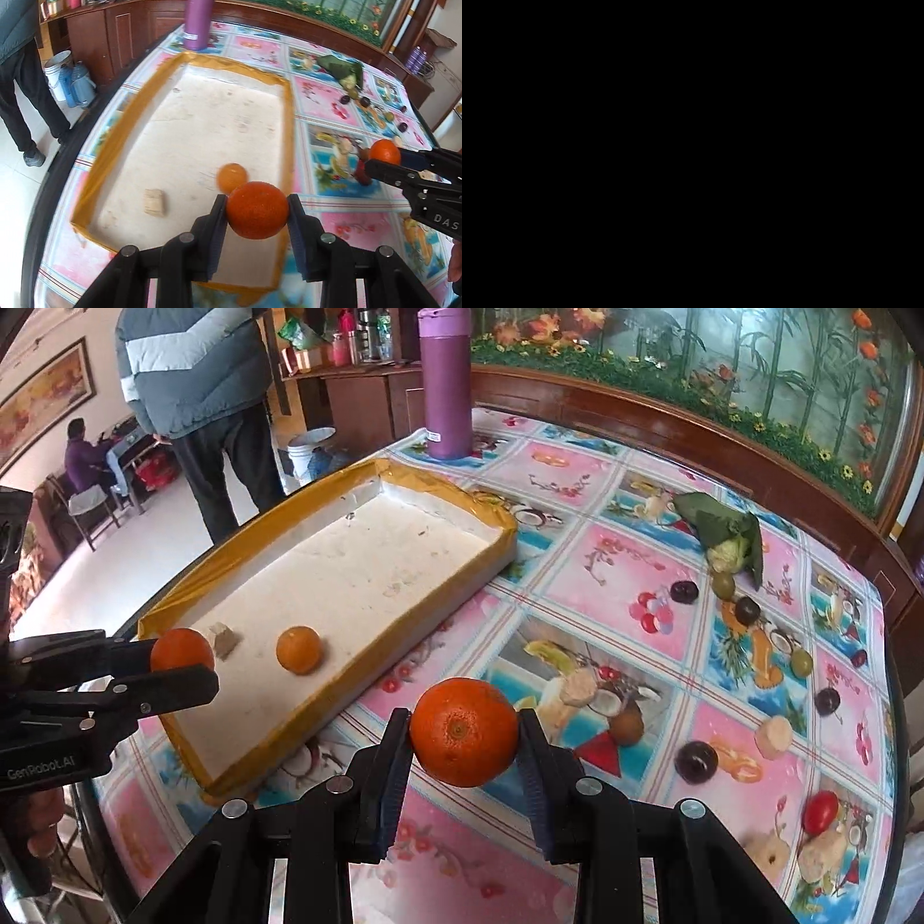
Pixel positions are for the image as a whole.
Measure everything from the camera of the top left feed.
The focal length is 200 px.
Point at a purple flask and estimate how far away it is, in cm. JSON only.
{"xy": [199, 2], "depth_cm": 31.6}
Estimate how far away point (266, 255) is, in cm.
17.4
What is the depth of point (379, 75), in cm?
54.8
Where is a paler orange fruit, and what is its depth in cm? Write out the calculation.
Location: (232, 176)
Endpoints: (217, 186), (243, 167)
Span in pixels = sqrt((243 - 217)^2 + (186 - 167)^2) = 32 px
Physical span: about 3.3 cm
Depth = focal length * physical span / span in pixels = 200 * 3.3 / 32 = 20.6 cm
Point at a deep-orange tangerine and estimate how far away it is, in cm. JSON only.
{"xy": [257, 209], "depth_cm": 9.9}
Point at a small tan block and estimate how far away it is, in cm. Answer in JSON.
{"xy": [154, 200], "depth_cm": 16.0}
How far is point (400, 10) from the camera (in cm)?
89.8
